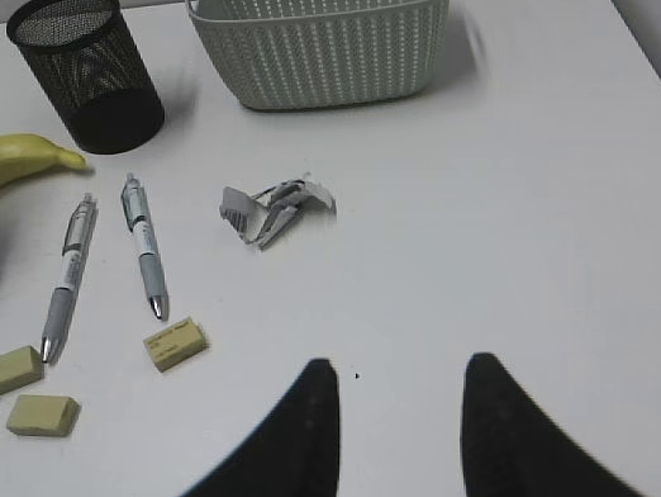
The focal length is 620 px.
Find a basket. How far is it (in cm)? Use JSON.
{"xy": [285, 52], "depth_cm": 46.8}
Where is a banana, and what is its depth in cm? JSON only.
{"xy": [27, 154], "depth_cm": 47.2}
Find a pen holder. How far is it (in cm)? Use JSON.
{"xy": [74, 41], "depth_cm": 43.6}
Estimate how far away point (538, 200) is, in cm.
44.9
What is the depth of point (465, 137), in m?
0.493
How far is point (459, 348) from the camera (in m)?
0.381
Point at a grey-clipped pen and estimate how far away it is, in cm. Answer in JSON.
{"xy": [133, 195], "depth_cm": 46.8}
